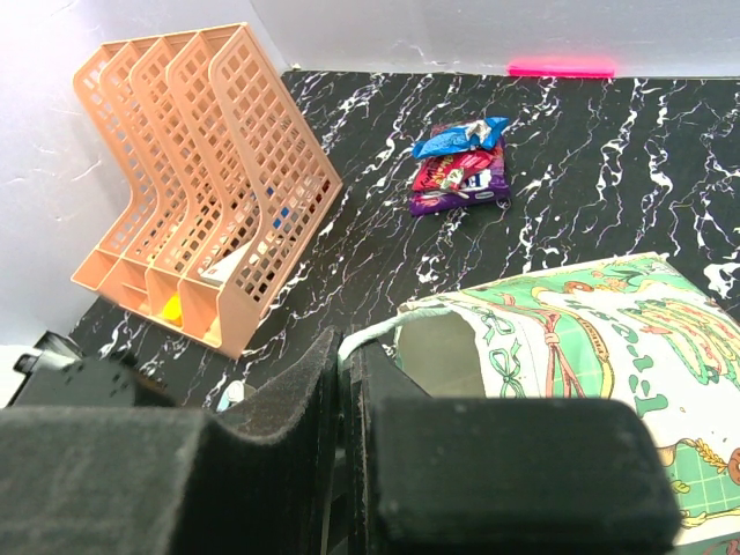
Question: What's the camera's distance to point (554, 101)? Round it.
Answer: 0.65 meters

Question: Which one is closer to the lens, point (597, 374) or point (537, 50), in this image?
Answer: point (597, 374)

Question: how far point (431, 280) from point (661, 160)
Round it.
Answer: 0.31 meters

Question: Point (120, 308) nearer to the lens than point (661, 160)?
Answer: no

Question: Judge whether point (111, 300) lies more than 0.5 meters away from the camera.
Answer: yes

Question: Say the depth of point (431, 280). Round it.
Answer: 0.57 meters

Question: Now find how far point (120, 308) is from point (537, 50). Round it.
Answer: 0.79 meters

Question: Point (111, 300) is how far from point (554, 101)? Round it.
Answer: 0.73 meters

